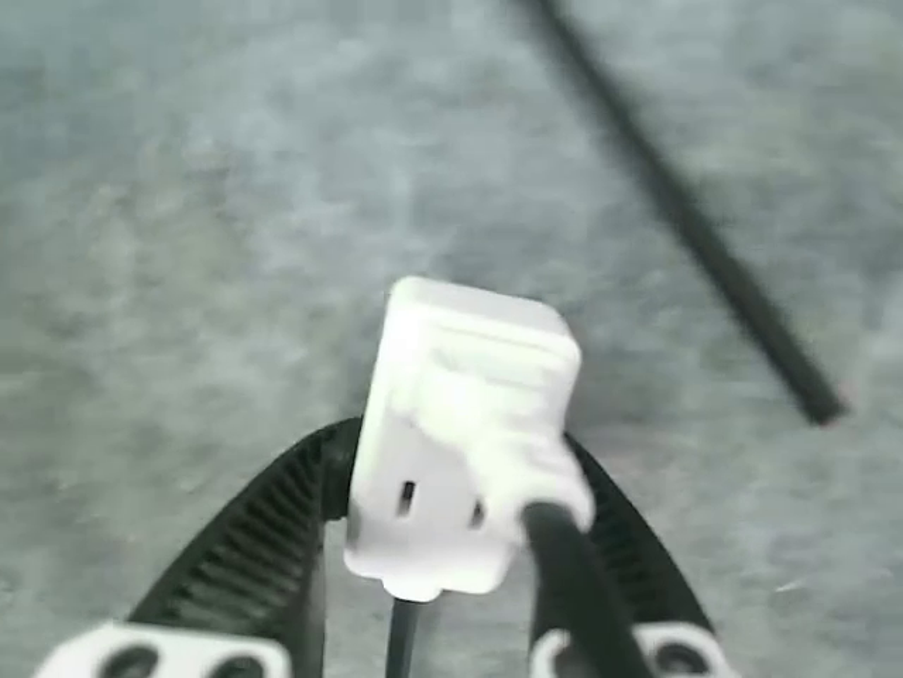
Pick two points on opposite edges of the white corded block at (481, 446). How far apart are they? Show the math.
Real size: about 5.3 cm
Endpoints: (453, 590), (512, 296)
Apparent size = sqrt((512 - 453)^2 + (590 - 296)^2) = 300 px
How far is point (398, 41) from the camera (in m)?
0.09
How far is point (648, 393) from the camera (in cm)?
11.7
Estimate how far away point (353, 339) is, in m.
0.11
